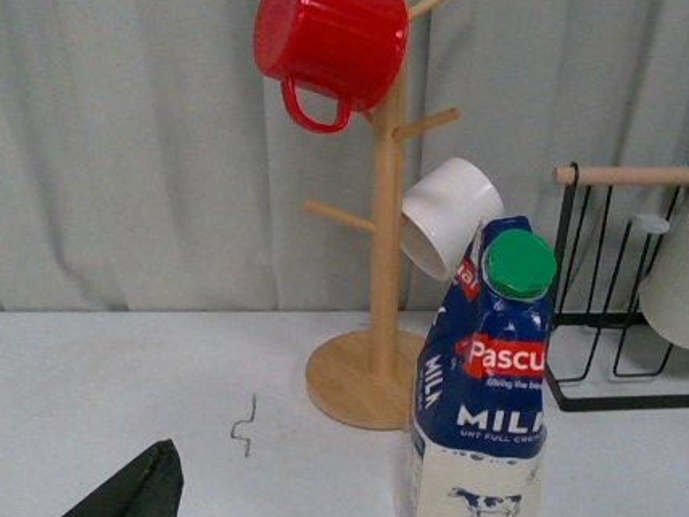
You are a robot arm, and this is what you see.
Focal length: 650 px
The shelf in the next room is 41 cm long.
State whether the milk near (478, 408) appears left or right of the gripper.
right
How far is the milk near (478, 408) beyond where the jaws currently end, along the gripper axis, in cm? Leave out the unit.
14.6
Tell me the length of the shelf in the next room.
41 cm
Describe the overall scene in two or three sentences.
A wooden mug tree stands on a white surface, holding a red mug near the top and a white mug lower down. In front of it is a blue and white milk carton with a green cap, and a black wire rack with a wooden handle sits to the right. A pale grey curtain hangs behind everything.
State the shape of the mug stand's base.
Round, like a flat disc.
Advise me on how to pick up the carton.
Grip its sides gently and keep it upright.
